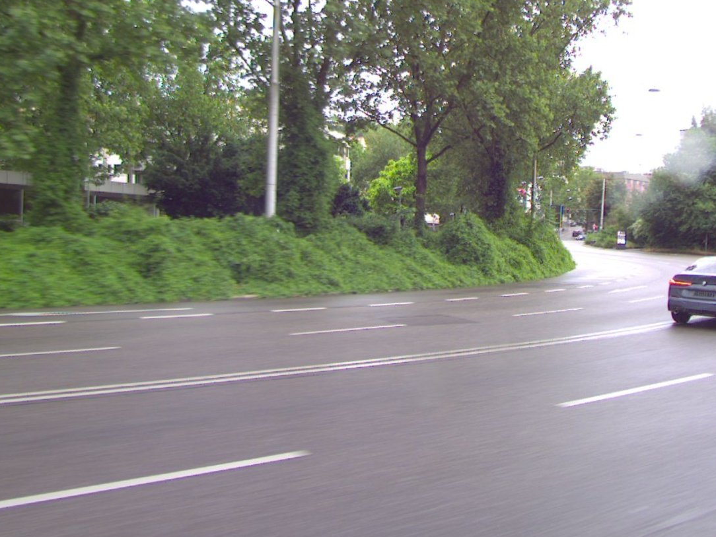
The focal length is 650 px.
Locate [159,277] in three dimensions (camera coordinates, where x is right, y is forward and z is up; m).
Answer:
(-5.46, 18.14, -0.24)

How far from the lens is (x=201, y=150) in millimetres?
37066

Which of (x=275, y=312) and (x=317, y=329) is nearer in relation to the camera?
(x=317, y=329)

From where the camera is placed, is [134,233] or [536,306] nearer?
[536,306]

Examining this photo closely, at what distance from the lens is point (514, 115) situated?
98.9ft

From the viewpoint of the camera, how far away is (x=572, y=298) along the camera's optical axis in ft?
59.6

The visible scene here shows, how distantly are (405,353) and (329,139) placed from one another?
18.3 metres

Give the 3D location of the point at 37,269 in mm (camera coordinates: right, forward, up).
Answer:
(-8118, 16799, -7)

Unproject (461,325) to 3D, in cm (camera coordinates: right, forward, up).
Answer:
(195, 1225, -103)

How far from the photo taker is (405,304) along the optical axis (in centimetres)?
1613

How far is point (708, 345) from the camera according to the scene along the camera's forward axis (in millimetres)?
10218

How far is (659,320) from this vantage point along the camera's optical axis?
13.2 metres

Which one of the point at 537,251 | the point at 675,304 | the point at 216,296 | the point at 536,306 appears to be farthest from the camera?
the point at 537,251

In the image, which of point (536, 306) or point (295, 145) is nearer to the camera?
point (536, 306)

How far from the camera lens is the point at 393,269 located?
79.6 ft

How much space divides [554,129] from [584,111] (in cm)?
418

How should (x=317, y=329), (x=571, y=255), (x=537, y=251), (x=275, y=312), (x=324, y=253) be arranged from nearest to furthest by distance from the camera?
(x=317, y=329) → (x=275, y=312) → (x=324, y=253) → (x=537, y=251) → (x=571, y=255)

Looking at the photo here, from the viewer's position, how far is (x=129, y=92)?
2009 inches

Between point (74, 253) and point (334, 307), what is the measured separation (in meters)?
7.74

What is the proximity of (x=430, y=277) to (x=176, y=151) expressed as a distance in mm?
20032

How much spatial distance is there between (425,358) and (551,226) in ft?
110

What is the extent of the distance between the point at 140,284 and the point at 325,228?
7.76 m

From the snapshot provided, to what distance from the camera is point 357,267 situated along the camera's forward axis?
23.4m
